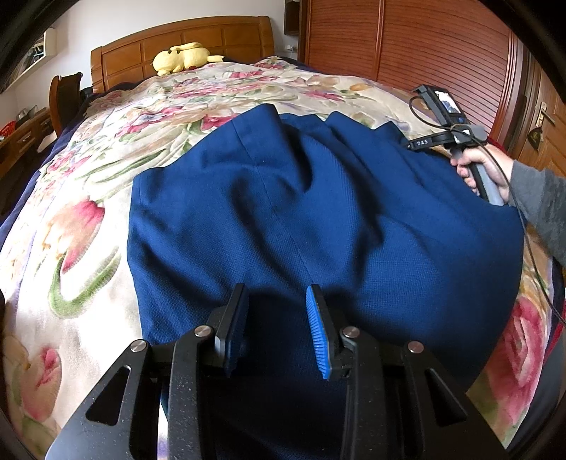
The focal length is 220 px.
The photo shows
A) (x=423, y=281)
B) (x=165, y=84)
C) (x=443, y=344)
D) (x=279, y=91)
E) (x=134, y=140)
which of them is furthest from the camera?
(x=165, y=84)

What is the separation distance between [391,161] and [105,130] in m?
0.76

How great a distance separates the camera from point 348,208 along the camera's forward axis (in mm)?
162

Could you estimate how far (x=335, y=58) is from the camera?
3.109ft

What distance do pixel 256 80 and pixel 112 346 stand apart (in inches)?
37.24

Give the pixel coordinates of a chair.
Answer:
(67,96)

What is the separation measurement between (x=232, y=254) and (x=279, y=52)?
1.93m

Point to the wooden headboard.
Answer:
(184, 39)

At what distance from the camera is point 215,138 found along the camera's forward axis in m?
0.21

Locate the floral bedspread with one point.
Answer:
[88,219]

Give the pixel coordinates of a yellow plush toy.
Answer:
(184, 57)

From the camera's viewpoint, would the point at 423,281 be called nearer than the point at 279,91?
Yes

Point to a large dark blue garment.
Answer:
(301,212)

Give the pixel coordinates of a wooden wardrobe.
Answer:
(407,46)

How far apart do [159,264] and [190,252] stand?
23 millimetres

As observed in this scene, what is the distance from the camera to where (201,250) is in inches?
5.51

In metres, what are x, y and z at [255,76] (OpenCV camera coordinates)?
(-0.102, -0.745, 0.801)

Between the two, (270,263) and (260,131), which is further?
(260,131)

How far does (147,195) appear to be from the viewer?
0.20 meters

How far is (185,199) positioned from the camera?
0.18 meters

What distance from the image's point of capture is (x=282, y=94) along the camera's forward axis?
507mm

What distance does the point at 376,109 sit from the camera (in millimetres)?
498

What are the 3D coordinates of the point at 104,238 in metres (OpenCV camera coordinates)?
(-0.177, 0.000, 0.173)
